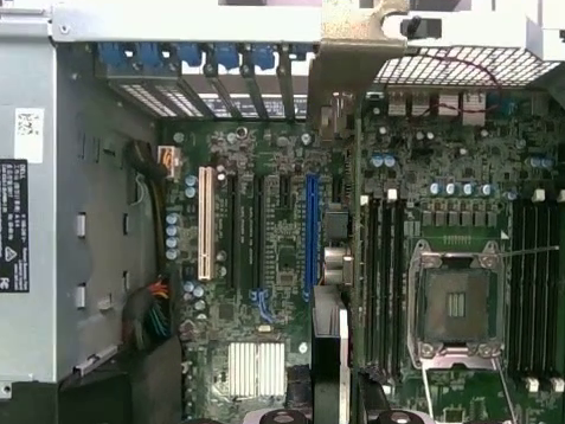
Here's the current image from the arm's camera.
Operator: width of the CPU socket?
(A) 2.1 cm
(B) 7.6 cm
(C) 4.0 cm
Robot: B
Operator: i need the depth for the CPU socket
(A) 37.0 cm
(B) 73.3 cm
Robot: A
